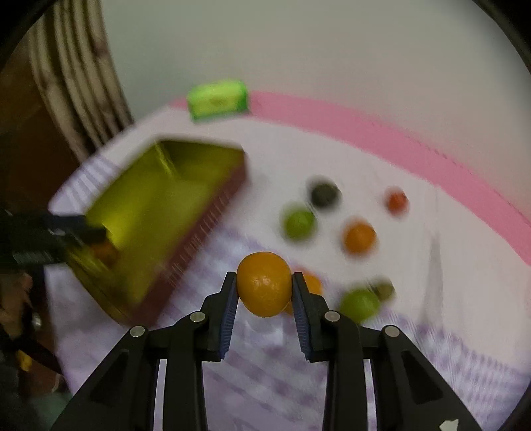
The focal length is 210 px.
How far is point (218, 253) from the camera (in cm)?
21.1
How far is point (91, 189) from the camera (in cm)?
29.6
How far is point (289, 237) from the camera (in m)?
0.210
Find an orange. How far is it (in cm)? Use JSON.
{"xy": [264, 282], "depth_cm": 11.0}
